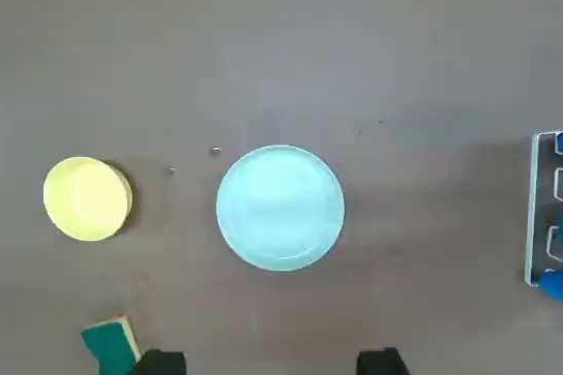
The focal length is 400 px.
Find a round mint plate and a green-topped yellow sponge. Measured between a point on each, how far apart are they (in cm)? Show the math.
Round mint plate: pixel (280, 207), depth ≈ 59.0 cm
Green-topped yellow sponge: pixel (109, 349), depth ≈ 62.4 cm
Difference across the image ≈ 35.0 cm
Depth difference = 62.4 - 59.0 = 3.4 cm
Straight-line distance = sqrt(difference across the image^2 + depth difference^2) = sqrt(35.0^2 + 3.4^2) = 35.2 cm
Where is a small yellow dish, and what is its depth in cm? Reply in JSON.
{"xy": [88, 198], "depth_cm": 59.1}
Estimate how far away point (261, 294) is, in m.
0.626
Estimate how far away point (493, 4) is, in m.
0.526
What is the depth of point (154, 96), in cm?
56.2
